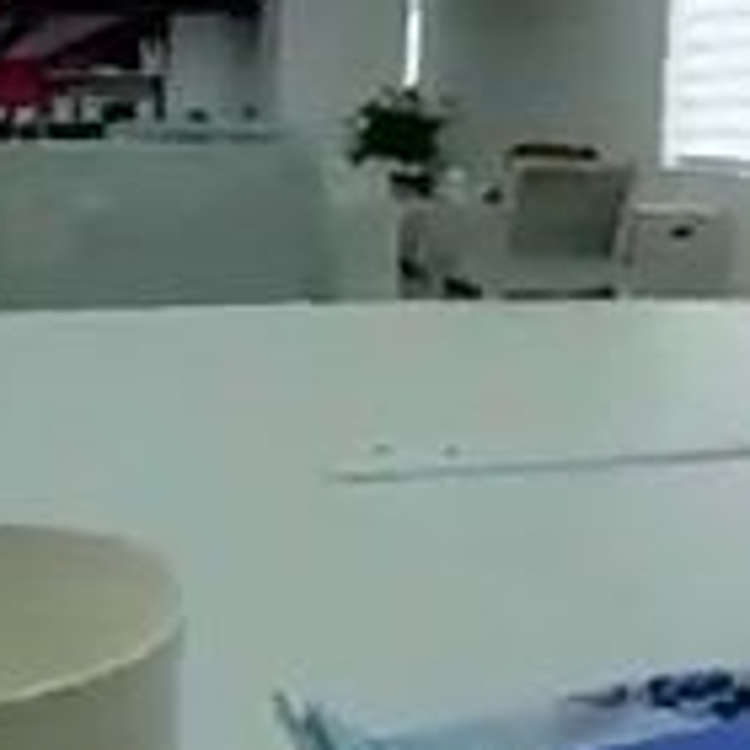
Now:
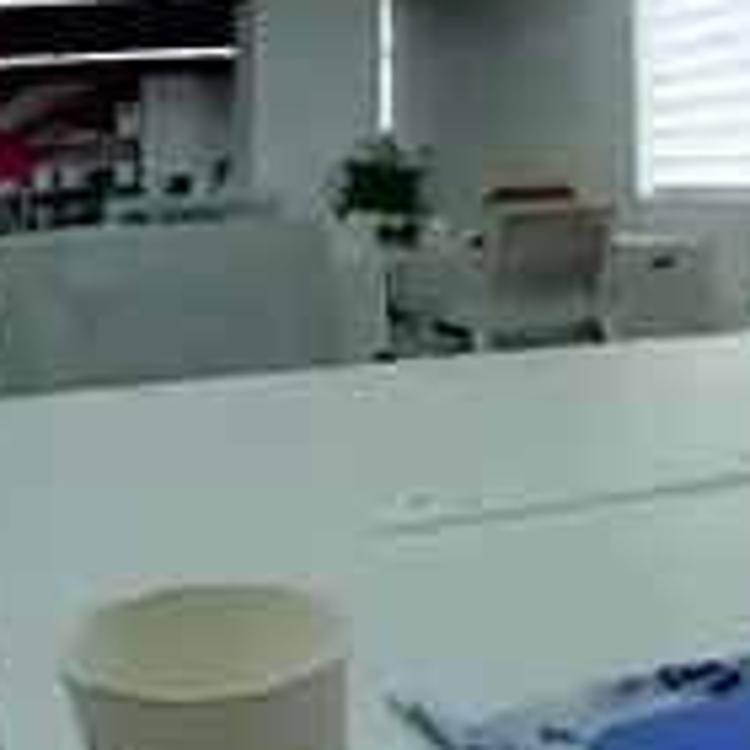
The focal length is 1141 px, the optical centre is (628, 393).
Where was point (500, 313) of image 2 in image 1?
[513, 272]
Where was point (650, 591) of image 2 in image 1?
[645, 577]
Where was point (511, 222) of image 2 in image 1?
[529, 178]
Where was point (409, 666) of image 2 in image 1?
[320, 656]
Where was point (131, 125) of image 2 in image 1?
[155, 63]
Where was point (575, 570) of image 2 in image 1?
[557, 544]
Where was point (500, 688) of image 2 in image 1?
[435, 695]
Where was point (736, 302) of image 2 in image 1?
out of view
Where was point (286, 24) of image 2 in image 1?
out of view
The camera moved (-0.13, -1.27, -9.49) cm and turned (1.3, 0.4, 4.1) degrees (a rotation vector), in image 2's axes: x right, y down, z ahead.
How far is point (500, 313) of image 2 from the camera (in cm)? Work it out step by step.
In image 1: (513, 272)
Lens distortion: small
Corrected for the turn = (513, 272) rotated by (-1.3, -0.4, -4.1) degrees = (498, 307)
Parallax in y = 307 - 313 = -6 px, too small to triangulate
Depth by eye ~ 347.9 cm
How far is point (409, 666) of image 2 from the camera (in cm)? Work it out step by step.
In image 1: (320, 656)
Lens distortion: too large to triangulate
Depth by eye ~ 43.4 cm
